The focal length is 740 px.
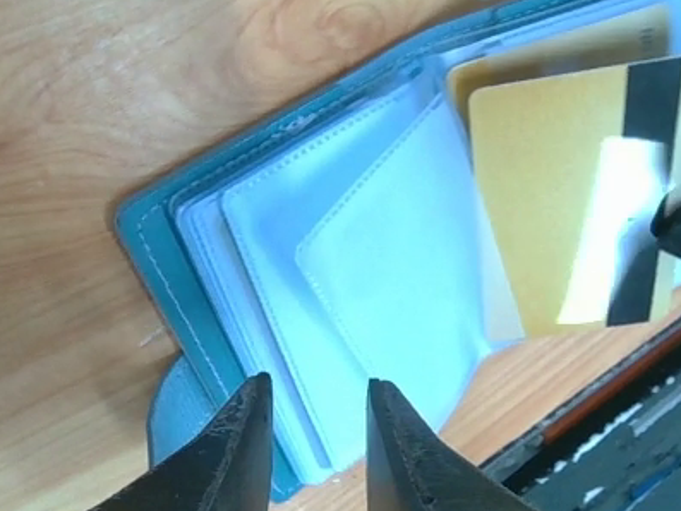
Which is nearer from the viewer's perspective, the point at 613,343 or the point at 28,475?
the point at 28,475

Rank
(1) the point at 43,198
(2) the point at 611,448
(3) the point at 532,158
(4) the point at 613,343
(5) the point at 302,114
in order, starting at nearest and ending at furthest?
(1) the point at 43,198 < (5) the point at 302,114 < (3) the point at 532,158 < (4) the point at 613,343 < (2) the point at 611,448

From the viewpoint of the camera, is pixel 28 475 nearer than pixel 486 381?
Yes

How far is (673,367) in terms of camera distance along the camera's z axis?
0.335 metres

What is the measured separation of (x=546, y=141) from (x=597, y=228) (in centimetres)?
3.2

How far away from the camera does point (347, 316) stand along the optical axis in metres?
0.180

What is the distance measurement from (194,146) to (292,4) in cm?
3.6

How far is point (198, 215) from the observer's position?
15.2 cm

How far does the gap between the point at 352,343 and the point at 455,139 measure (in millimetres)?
56

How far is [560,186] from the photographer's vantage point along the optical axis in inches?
7.45

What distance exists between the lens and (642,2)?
0.173m

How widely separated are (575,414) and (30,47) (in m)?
0.258

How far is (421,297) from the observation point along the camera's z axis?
194 mm

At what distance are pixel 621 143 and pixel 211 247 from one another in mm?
102

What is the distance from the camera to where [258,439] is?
0.360ft

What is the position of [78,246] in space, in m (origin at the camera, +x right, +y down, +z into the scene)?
(-0.053, -0.002, 0.150)

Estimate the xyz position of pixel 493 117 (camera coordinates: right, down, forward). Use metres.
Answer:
(0.036, -0.032, 0.178)

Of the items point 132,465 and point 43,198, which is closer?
point 43,198

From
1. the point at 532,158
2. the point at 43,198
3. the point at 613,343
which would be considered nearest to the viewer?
the point at 43,198

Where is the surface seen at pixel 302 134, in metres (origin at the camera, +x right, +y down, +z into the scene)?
(-0.008, -0.026, 0.162)

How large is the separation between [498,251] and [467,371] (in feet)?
0.127

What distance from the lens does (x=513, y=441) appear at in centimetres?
28.9

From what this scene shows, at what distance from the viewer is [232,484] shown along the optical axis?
0.294ft
